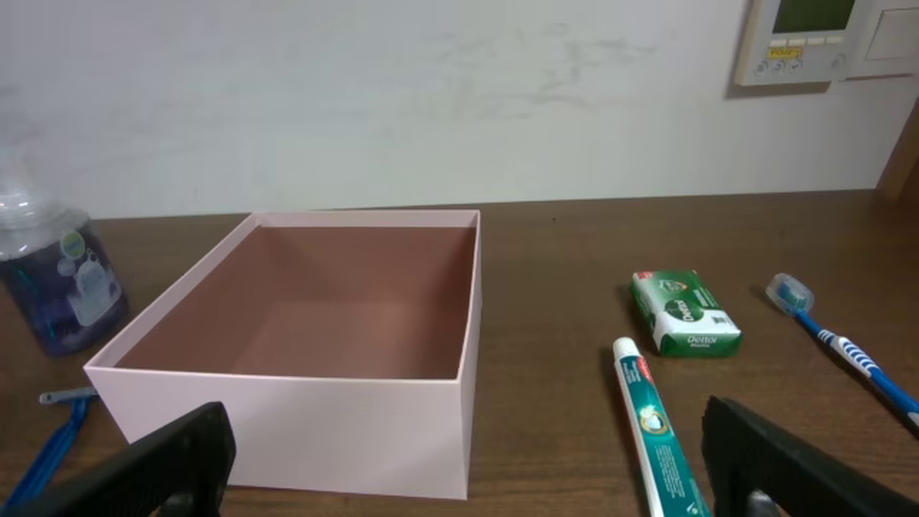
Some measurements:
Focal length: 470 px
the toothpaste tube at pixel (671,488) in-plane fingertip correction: Right: 11 centimeters; down: 14 centimeters.
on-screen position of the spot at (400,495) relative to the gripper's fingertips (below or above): Below.
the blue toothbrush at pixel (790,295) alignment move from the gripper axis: Right: 28 centimeters; down: 12 centimeters.
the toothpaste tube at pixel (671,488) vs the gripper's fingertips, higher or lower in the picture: Lower.
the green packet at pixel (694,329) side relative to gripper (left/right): Right.
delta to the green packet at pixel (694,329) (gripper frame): Right: 17 centimeters; down: 12 centimeters; forward: 22 centimeters.
